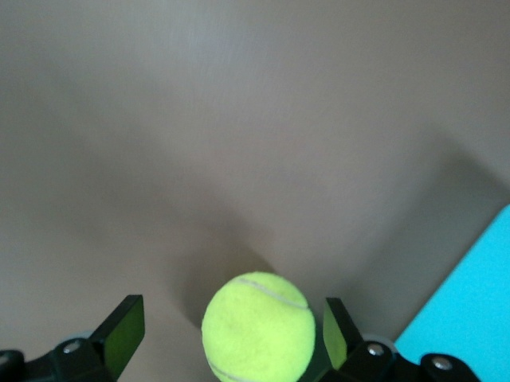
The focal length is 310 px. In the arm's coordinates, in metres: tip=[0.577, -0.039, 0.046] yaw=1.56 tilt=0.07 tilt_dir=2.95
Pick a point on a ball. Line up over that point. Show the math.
Ball: at (259, 326)
Spot straight below the gripper: (236, 304)
Error right in the image ~ 0.011 m
Error up in the image ~ -0.007 m
Image right, in the arm's axes = (cos(yaw), sin(yaw)) = (cos(1.56), sin(1.56)) = (0.011, 1.000)
Image up, in the arm's axes = (-sin(yaw), cos(yaw)) = (-1.000, 0.011)
Move = error right * image right + error up * image up = 0.011 * (0.011, 1.000) + (-0.007) * (-1.000, 0.011) = (0.007, 0.011) m
Goal = tip + move = (0.577, -0.039) + (0.007, 0.011) = (0.584, -0.028) m
Length of the move = sqrt(0.007**2 + 0.011**2) = 0.013 m
Already lined up (within 0.02 m)? 0.013 < 0.02, so yes
